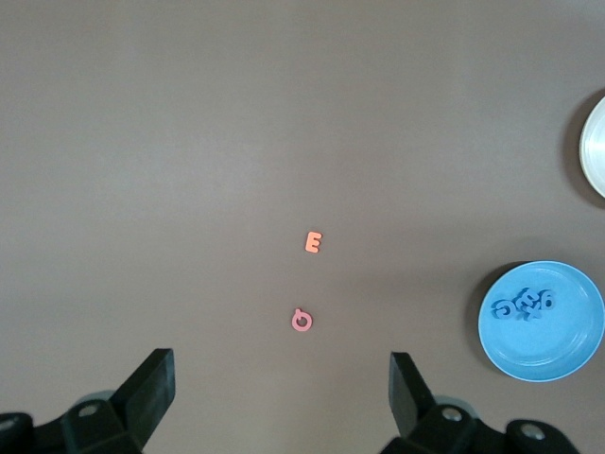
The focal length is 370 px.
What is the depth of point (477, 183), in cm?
58.1
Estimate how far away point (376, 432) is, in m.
0.625
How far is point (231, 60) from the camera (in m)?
0.572
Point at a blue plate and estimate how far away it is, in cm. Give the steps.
Pixel: (543, 311)
Edges: (541, 261), (541, 381)
Apparent size = 381 − 261 = 120 px
Real size ≈ 19.6 cm
Distance = focal length × real size ÷ apparent size = 370 × 19.6 ÷ 120 = 60.4 cm
